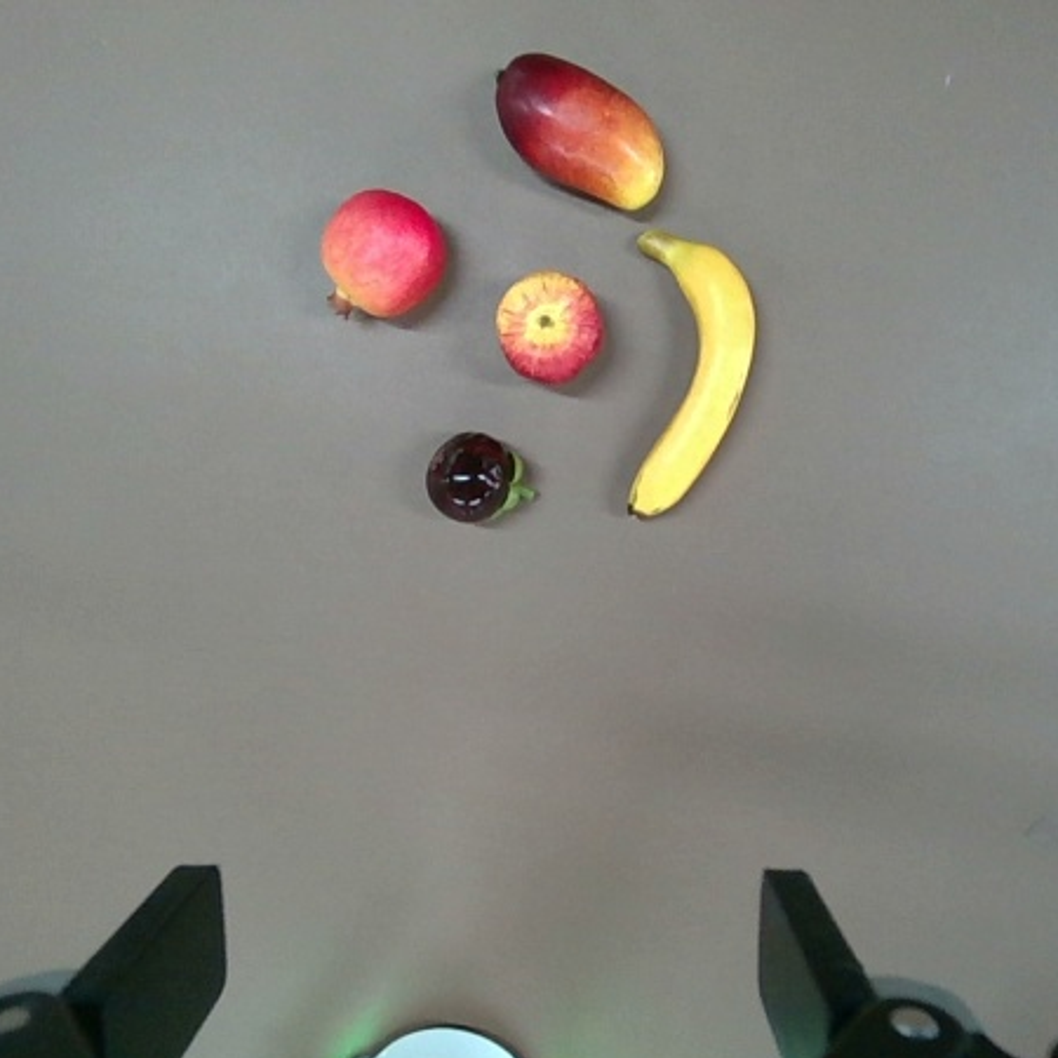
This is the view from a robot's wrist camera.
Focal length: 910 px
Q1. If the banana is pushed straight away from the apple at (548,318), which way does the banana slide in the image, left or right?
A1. right

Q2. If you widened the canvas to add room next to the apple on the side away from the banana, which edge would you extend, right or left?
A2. left

